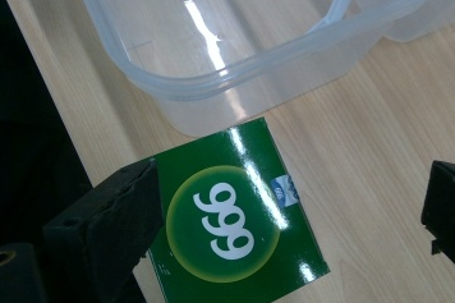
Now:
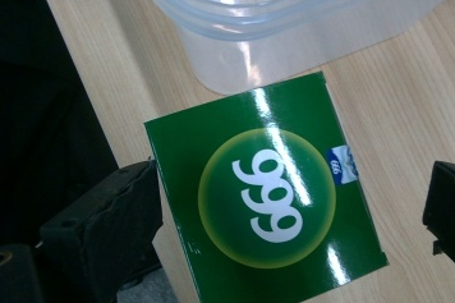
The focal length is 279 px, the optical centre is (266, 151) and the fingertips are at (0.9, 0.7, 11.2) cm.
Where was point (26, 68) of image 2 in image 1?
[16, 124]
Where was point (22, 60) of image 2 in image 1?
[13, 118]
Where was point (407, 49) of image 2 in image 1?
[351, 86]
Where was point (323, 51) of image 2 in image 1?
[279, 94]
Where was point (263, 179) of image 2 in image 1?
[219, 207]
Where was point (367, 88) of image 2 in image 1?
[320, 122]
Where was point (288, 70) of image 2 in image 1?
[249, 113]
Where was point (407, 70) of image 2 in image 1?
[353, 105]
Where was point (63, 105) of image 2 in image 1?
[50, 154]
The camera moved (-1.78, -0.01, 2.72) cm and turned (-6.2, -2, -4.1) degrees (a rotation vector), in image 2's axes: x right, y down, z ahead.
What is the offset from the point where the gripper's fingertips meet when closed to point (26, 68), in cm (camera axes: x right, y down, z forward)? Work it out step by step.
Same point in image 1: (16, 124)
Lens distortion: small
Corrected for the turn = (16, 124) rotated by (6.2, 2, 4.1) degrees = (32, 77)
Parallax in y = 77 - 68 = 9 px, too small to triangulate
Depth ≈ 19.8 cm
Right of the camera ≈ -17.3 cm
Down from the camera ≈ -6.0 cm
From the fingertips = (right, down, depth) - fingertips = (-17.3, -6.0, 19.8) - (0.9, 0.7, 11.2) = (-18.2, -6.7, 8.6) cm
Would the fingertips close on that exact spot? no
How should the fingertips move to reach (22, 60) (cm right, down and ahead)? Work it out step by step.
Same point in image 1: (13, 118)
Lens distortion: small
Corrected for the turn = (13, 118) rotated by (6.2, 2, 4.1) degrees = (29, 71)
Parallax in y = 71 - 60 = 11 px
Pixels from centre = 71 - 151 = -80 px
Depth = (focal length × move down - pixels from centre × move ahead) / parallax = (279 × (-0.01) - (-80) × 2.72) / 11 = (-2.79 - (-217.6)) / 11 = 214.81 / 11 = 19.5 cm
Right of the camera ≈ -17.3 cm
Down from the camera ≈ -6.4 cm
From the fingertips = (right, down, depth) - fingertips = (-17.3, -6.4, 19.5) - (0.9, 0.7, 11.2) = (-18.2, -7.1, 8.3) cm
Would the fingertips close on that exact spot? no
